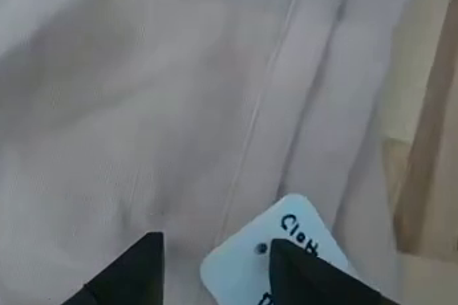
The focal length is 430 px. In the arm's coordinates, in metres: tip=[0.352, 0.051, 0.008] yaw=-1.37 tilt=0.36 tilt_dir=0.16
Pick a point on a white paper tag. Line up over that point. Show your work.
White paper tag: at (239, 272)
Where the gripper would land: (214, 243)
Gap right in the picture ≈ 0.007 m
Gap up in the picture ≈ -0.009 m
Picture right, in the arm's axes = (cos(yaw), sin(yaw)) = (cos(-1.37), sin(-1.37)) = (0.199, -0.980)
Picture up, in the arm's axes = (-sin(yaw), cos(yaw)) = (0.980, 0.199)
Move = gap right · picture right + gap up · picture up = 0.007 · (0.199, -0.980) + (-0.009) · (0.980, 0.199) = (-0.007, -0.009) m
New position = tip + move = (0.352, 0.051) + (-0.007, -0.009) = (0.345, 0.042) m
Length of the move = √((-0.007)² + (-0.009)²) = 0.011 m
Already lined up (within 0.02 m)? 0.011 < 0.02, so yes
